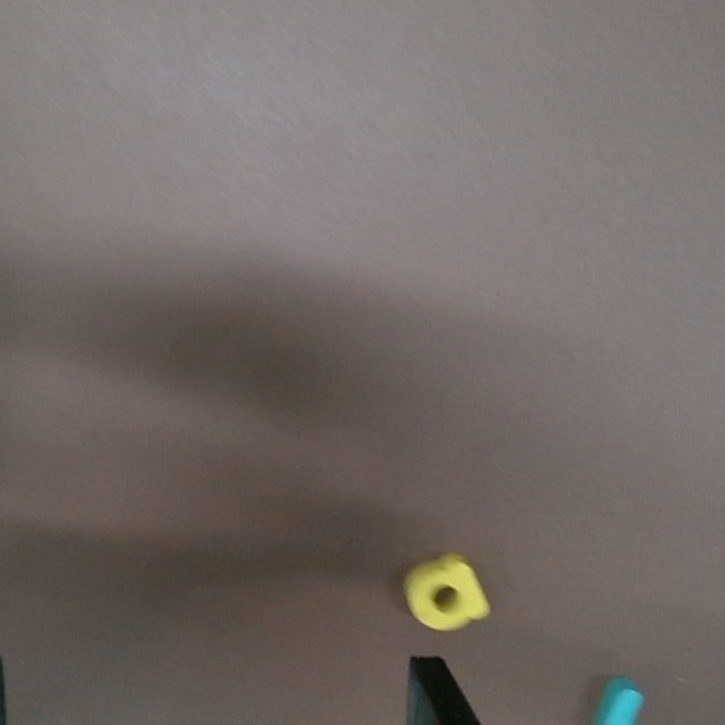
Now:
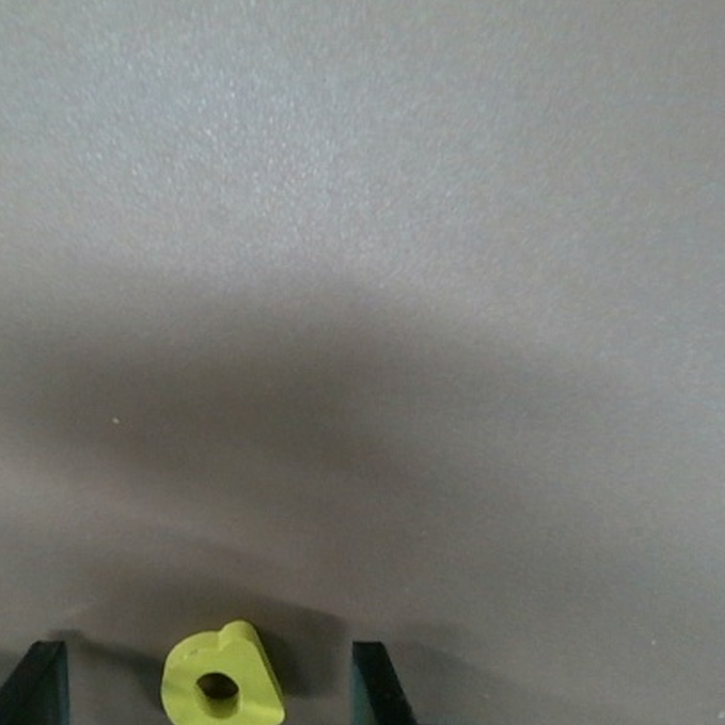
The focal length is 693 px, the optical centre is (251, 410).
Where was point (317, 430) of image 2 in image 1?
[503, 434]
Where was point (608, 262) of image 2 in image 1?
[682, 320]
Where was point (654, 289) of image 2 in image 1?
[711, 333]
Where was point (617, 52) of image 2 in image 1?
[685, 195]
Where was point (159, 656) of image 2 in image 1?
[403, 579]
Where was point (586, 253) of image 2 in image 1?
[668, 315]
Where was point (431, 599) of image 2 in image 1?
[574, 531]
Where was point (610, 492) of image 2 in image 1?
[686, 458]
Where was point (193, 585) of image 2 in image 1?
[425, 533]
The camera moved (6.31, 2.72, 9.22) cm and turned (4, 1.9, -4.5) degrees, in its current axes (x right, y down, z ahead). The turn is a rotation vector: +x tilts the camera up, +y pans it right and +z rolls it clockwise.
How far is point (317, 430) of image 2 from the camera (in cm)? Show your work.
Match in image 1: (503, 434)
Lens distortion: small
With the camera's turn undone = (503, 434) rotated by (-4, -1.9, 4.5) degrees = (474, 501)
Parallax in x = 474 − 317 = 157 px
Pixels from centre = 474 − 251 = 223 px
Depth = (focal length × move right − pixels from centre × move ahead) ÷ parallax = (693 × 6.31 − 223 × 9.22) ÷ 157 = (4372.83 − 2056.06) ÷ 157 = 2316.77 ÷ 157 = 14.8 cm
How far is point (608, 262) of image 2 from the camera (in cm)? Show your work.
Match in image 1: (682, 320)
Lens distortion: small
With the camera's turn undone = (682, 320) rotated by (-4, -1.9, 4.5) degrees = (652, 402)
Parallax in y = 402 − 262 = 140 px
Pixels from centre = 402 − 410 = -8 px
Depth = (focal length × move down − pixels from centre × move ahead) ÷ parallax = (693 × 2.72 − (-8) × 9.22) ÷ 140 = (1884.96 − (-73.76)) ÷ 140 = 1958.72 ÷ 140 = 14.0 cm
